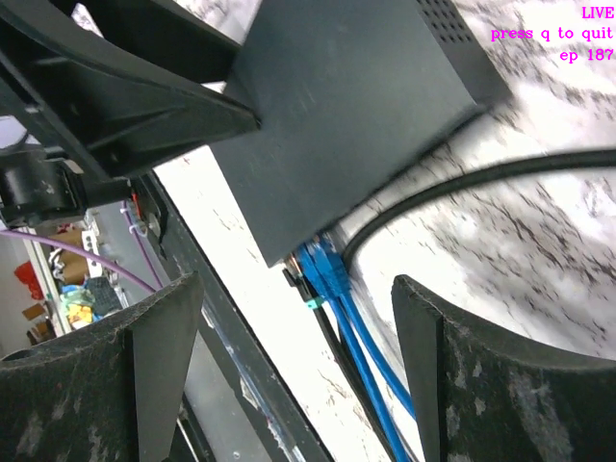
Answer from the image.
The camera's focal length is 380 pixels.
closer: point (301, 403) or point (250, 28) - Point (250, 28).
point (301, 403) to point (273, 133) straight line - 0.230m.
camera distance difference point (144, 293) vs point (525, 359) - 0.611m.
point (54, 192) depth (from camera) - 0.402m.
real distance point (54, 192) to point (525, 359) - 0.466m.
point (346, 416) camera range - 0.265m.
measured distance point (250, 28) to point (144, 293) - 0.602m.
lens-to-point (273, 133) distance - 0.190m.
